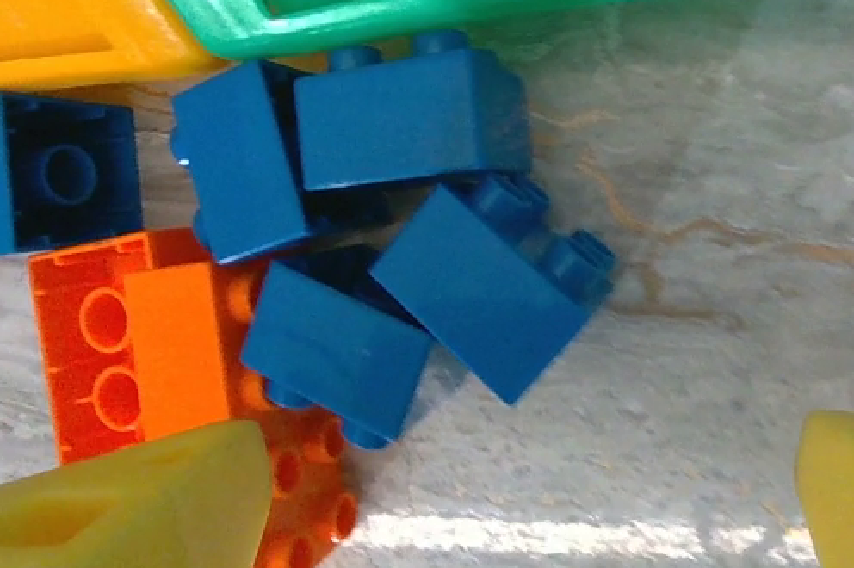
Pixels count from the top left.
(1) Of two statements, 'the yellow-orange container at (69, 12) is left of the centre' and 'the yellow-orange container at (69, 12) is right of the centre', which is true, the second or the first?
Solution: The first
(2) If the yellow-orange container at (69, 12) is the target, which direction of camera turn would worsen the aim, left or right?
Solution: Right
